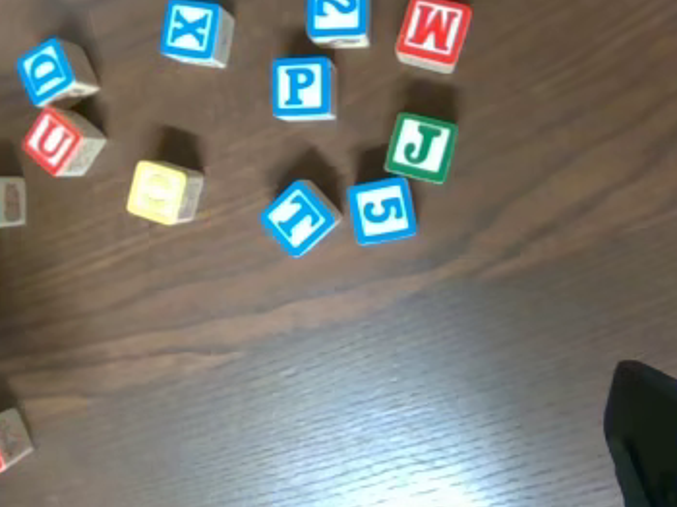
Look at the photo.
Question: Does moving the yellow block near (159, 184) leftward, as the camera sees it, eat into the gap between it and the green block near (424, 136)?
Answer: No.

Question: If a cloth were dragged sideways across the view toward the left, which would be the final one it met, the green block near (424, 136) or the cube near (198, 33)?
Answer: The cube.

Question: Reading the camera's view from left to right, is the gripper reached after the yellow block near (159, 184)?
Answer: Yes.

